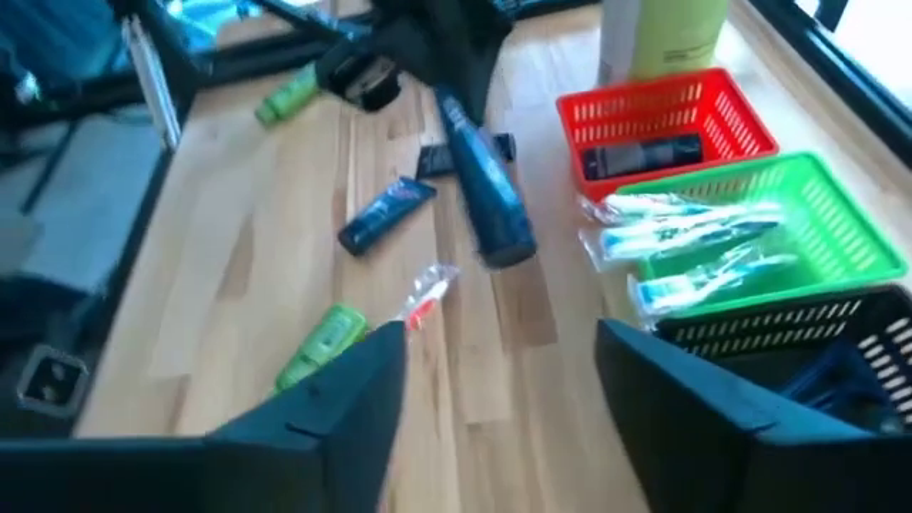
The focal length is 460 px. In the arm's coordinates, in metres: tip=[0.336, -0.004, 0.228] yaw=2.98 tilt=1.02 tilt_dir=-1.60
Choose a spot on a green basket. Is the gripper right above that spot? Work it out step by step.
Green basket: at (847, 255)
Spot straight below the gripper: (556, 505)
Offset right in the image: about 0.215 m
Offset up in the image: about 0.141 m
Image right, in the arm's axes = (cos(yaw), sin(yaw)) = (cos(2.98), sin(2.98)) = (-0.987, 0.161)
Image up, in the arm's axes = (-sin(yaw), cos(yaw)) = (-0.161, -0.987)
Move = offset right * image right + offset up * image up = 0.215 * (-0.987, 0.161) + 0.141 * (-0.161, -0.987) = (-0.235, -0.105) m
New position = tip + move = (0.336, -0.004) + (-0.235, -0.105) = (0.101, -0.109) m
Length of the move = sqrt((-0.235)^2 + (-0.105)^2) = 0.257 m
Lined up (within 0.02 m)? 0.257 >= 0.02, so no
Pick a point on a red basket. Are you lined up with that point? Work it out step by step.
Red basket: at (681, 104)
Spot straight below the gripper: (556, 505)
Offset right in the image: about 0.153 m
Offset up in the image: about 0.323 m
Image right, in the arm's axes = (cos(yaw), sin(yaw)) = (cos(2.98), sin(2.98)) = (-0.987, 0.161)
Image up, in the arm's axes = (-sin(yaw), cos(yaw)) = (-0.161, -0.987)
Move = offset right * image right + offset up * image up = 0.153 * (-0.987, 0.161) + 0.323 * (-0.161, -0.987) = (-0.203, -0.294) m
New position = tip + move = (0.336, -0.004) + (-0.203, -0.294) = (0.133, -0.298) m
Length of the move = sqrt((-0.203)^2 + (-0.294)^2) = 0.357 m
Lined up (within 0.02 m)? 0.357 >= 0.02, so no
